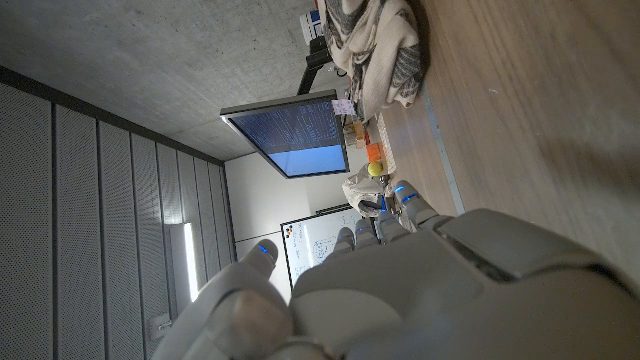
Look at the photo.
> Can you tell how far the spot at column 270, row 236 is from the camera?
About 2.374 m from the camera.
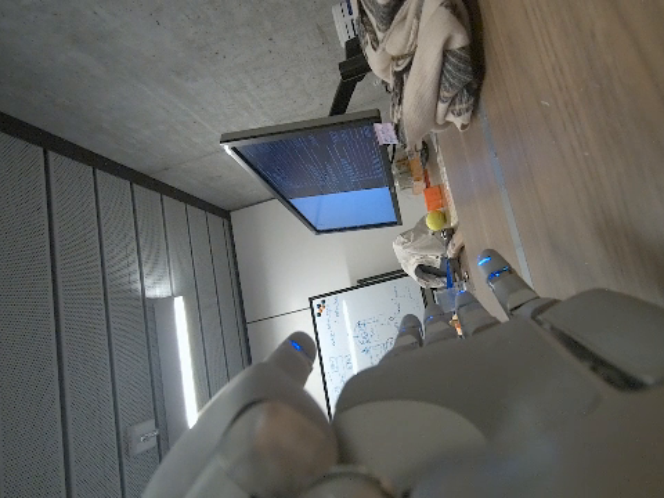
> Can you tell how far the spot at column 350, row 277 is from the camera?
About 2.365 m from the camera.
